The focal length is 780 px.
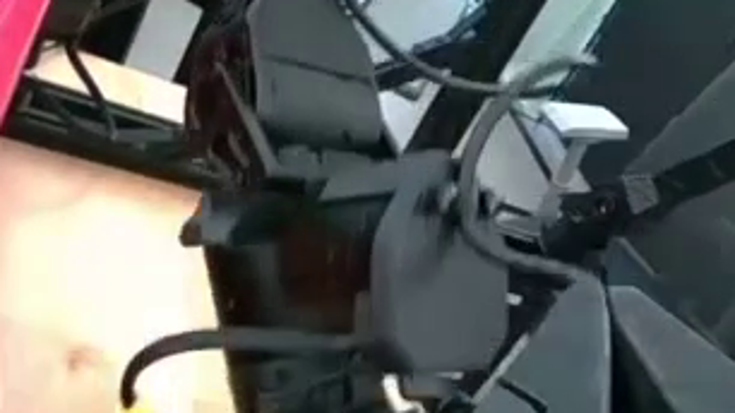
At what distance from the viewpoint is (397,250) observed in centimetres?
26.2

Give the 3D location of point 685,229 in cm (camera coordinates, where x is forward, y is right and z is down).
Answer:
(184.3, 79.3, 6.0)

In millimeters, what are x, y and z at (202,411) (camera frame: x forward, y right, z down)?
(554, -105, 136)

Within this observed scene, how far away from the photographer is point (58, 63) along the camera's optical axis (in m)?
0.801

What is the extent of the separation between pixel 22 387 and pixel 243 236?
0.277 m

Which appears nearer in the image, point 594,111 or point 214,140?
point 214,140

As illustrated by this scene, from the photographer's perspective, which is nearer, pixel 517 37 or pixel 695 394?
pixel 695 394

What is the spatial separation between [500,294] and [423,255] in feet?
0.124

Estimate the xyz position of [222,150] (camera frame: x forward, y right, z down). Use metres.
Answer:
(0.326, -0.055, -0.023)

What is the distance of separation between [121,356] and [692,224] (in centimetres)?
158.4

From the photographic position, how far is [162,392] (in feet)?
1.816

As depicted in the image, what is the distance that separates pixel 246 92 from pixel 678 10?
144.66 inches

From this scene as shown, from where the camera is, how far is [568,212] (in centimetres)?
92.4

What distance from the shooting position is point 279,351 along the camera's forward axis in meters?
0.309

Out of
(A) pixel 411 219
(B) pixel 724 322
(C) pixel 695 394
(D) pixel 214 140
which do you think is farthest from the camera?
(B) pixel 724 322

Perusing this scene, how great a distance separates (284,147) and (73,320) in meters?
0.323

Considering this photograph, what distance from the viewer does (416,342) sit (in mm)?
259

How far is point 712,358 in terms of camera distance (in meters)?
0.075

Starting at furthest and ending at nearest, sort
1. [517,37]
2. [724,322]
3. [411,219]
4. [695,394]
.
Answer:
[724,322] > [517,37] > [411,219] > [695,394]

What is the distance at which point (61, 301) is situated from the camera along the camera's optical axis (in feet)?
1.934

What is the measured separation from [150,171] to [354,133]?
449mm

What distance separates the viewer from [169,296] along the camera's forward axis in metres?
0.639

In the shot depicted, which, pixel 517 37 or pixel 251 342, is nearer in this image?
pixel 251 342
